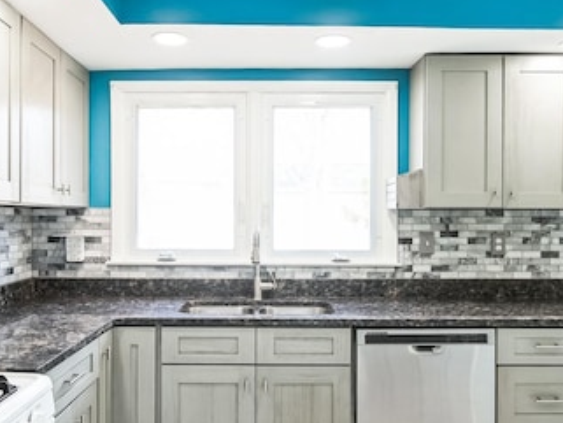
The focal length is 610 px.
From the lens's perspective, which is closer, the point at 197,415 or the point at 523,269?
the point at 197,415

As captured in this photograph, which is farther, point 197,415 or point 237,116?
point 237,116

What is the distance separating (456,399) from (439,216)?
1008mm

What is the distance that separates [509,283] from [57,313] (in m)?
2.27

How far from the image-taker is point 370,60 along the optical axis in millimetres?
3127

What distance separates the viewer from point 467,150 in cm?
299

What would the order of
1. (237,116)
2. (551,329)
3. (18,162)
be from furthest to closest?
(237,116)
(551,329)
(18,162)

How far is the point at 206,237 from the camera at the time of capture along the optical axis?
327 cm

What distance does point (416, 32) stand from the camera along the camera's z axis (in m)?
2.68

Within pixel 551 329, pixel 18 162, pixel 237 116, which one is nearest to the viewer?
pixel 18 162

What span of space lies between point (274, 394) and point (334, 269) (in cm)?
86

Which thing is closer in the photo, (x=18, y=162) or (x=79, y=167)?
(x=18, y=162)

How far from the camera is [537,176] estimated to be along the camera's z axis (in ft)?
9.84

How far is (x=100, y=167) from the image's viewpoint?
10.6 feet

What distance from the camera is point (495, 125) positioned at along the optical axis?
2.98 metres

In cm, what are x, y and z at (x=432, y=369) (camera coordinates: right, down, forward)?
(63, 67, 264)

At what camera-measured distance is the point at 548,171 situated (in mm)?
3001

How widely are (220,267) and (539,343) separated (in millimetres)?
1543

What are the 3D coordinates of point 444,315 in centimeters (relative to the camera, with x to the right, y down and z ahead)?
(71, 45, 274)

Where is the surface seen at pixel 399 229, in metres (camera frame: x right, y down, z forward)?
(0.62, 0.09, 3.30)

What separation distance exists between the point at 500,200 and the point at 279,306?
3.89 feet

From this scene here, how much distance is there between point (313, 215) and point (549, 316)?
1223mm

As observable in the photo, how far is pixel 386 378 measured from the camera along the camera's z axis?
2628 mm
